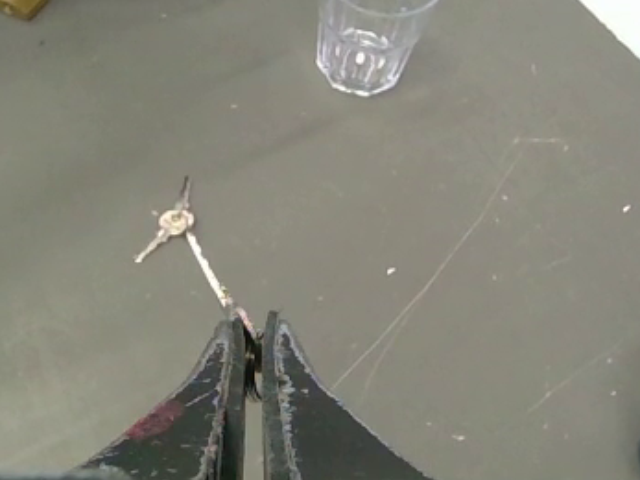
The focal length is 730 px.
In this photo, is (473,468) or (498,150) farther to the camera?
(498,150)

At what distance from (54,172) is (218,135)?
0.116m

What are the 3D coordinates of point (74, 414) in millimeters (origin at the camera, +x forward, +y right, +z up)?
(405, -140, -100)

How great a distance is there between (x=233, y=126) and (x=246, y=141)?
1.6 centimetres

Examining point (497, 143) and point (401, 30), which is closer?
point (401, 30)

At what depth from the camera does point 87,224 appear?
1.526 feet

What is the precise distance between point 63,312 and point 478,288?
0.266 metres

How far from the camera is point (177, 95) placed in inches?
20.78

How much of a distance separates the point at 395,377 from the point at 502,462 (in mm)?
78

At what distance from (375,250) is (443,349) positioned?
79 mm

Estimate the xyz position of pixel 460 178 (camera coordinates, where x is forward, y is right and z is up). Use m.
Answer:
(0.526, 0.100, 0.044)

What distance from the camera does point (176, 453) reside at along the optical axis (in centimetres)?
8.2

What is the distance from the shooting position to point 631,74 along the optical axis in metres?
0.603

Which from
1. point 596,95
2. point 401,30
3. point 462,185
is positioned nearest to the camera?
point 401,30

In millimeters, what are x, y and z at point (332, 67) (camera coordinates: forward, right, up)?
(540, 9, 128)

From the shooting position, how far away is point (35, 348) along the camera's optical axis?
0.420 metres

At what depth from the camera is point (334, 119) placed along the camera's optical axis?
0.536m

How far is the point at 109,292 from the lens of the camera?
444 millimetres

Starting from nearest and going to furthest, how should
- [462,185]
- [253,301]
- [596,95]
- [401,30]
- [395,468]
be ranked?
[395,468] < [253,301] < [401,30] < [462,185] < [596,95]

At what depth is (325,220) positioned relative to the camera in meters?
0.492

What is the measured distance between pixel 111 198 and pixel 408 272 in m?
0.204

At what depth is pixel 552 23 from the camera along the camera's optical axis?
0.621m
